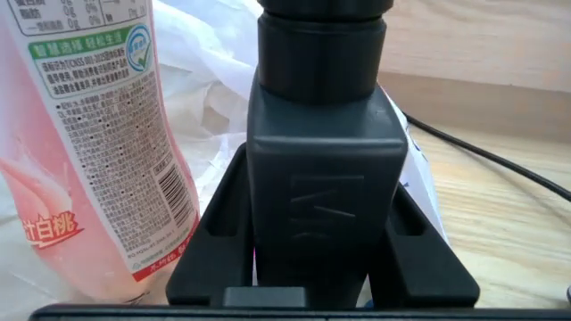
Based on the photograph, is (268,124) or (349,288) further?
(349,288)

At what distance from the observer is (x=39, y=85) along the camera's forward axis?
6.6cm

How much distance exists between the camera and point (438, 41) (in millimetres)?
333

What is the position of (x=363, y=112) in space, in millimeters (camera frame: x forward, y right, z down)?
(66, 18, -11)

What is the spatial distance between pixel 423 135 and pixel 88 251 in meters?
0.243

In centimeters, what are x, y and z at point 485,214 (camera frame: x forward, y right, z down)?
(17.2, 12.1, 3.1)

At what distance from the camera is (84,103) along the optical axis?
0.240 feet

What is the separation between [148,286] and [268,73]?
0.335 feet

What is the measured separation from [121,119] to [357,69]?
0.065 meters

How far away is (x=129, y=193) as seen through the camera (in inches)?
3.71

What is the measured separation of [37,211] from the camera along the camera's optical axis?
89 mm

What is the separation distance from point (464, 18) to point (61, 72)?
14.79 inches

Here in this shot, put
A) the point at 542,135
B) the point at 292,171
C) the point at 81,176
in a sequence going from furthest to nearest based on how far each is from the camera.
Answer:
the point at 542,135, the point at 81,176, the point at 292,171

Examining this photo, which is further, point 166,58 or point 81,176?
point 166,58

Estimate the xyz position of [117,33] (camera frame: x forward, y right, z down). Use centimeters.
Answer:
(7.2, -4.1, -3.2)

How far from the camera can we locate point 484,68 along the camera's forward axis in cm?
33.4

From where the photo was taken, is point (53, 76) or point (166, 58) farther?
point (166, 58)

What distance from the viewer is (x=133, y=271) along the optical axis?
4.29 inches

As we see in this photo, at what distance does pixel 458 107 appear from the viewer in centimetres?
29.0

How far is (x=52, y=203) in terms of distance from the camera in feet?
0.284

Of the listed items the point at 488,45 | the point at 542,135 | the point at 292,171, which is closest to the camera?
the point at 292,171

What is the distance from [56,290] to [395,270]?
0.478 feet

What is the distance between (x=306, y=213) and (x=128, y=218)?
0.064m
